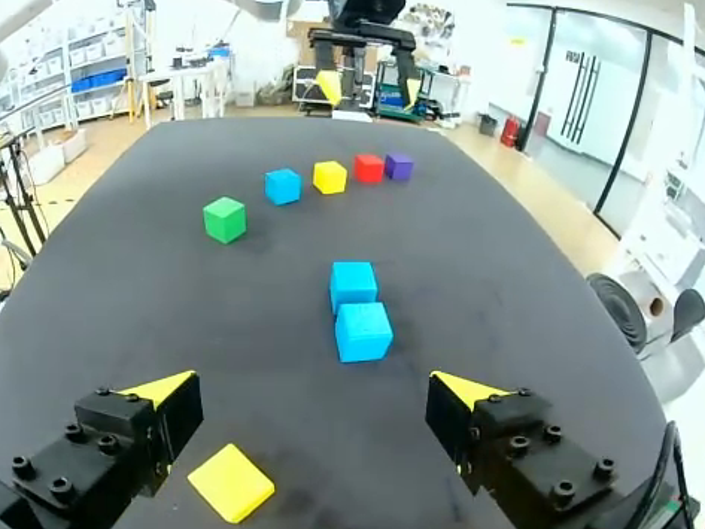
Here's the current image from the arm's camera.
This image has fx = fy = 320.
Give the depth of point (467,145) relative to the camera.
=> Approximately 350.0 cm
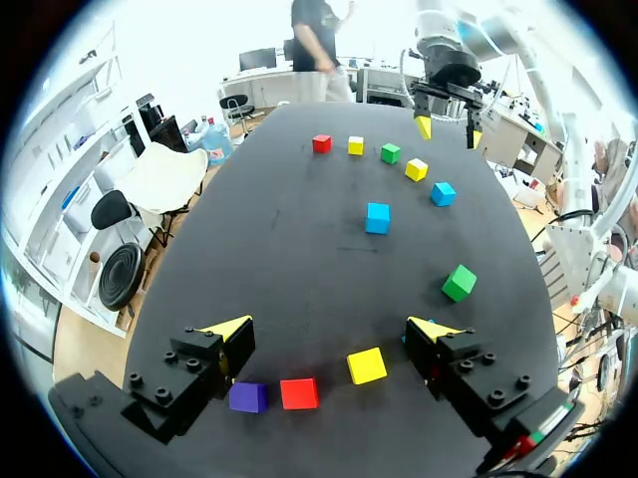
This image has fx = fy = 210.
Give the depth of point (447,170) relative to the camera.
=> Approximately 39.7 cm
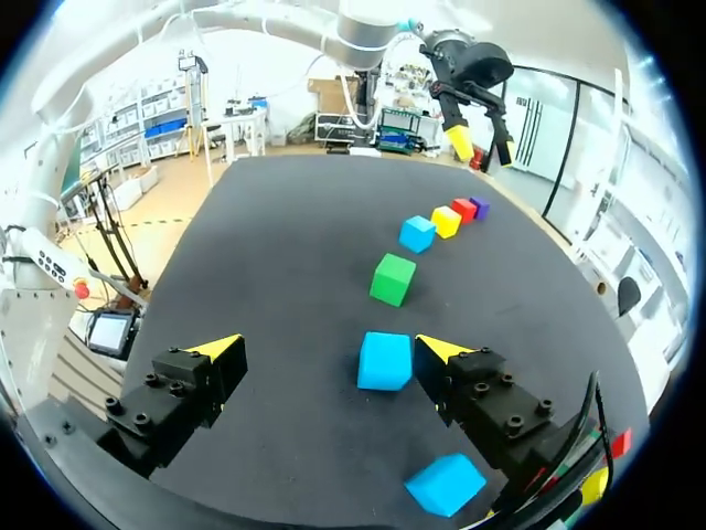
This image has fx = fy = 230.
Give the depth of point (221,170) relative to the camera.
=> Approximately 259.8 cm
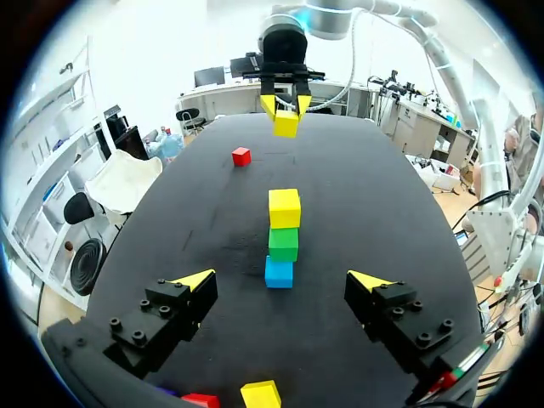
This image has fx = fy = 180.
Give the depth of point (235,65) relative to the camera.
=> Approximately 218.6 cm
